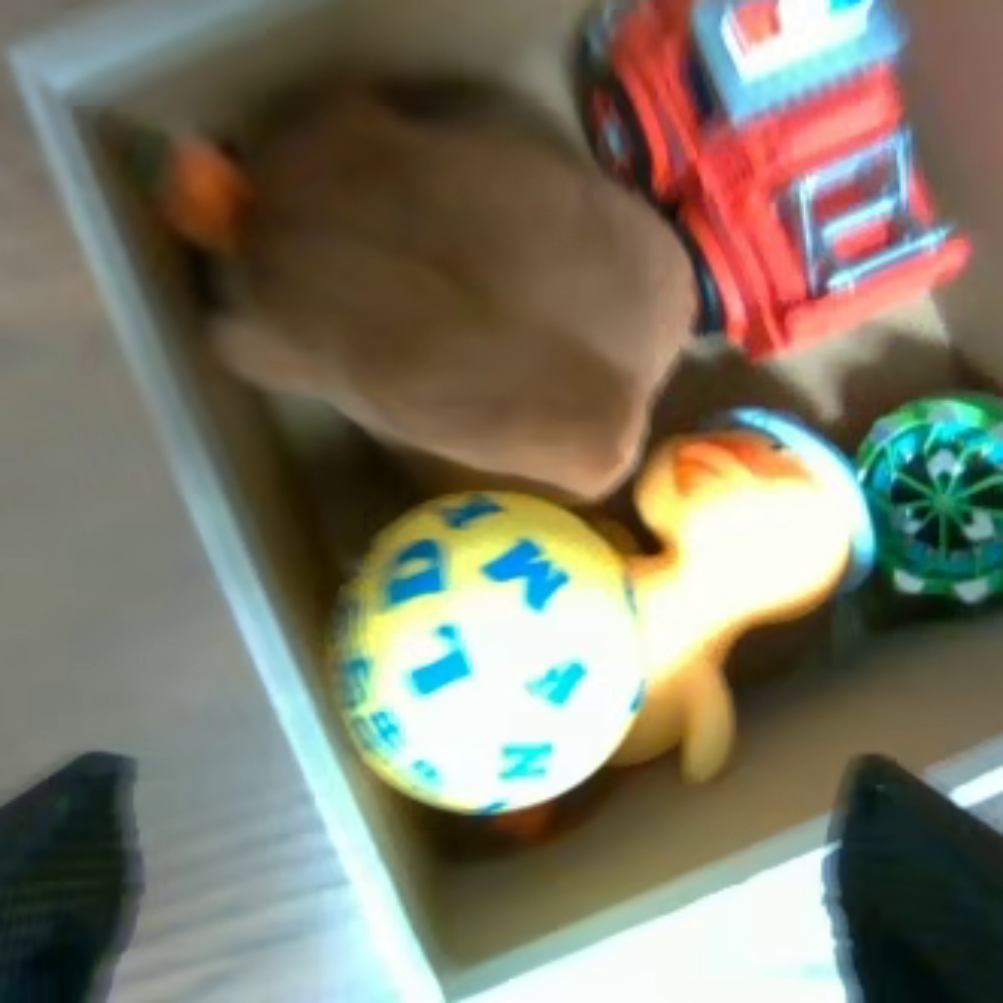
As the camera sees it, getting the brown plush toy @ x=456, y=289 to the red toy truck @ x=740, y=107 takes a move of 2.4 inches right, 1.6 inches up and 0.6 inches forward.
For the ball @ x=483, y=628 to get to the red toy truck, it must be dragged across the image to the right.
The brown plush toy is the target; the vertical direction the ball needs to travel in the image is up.
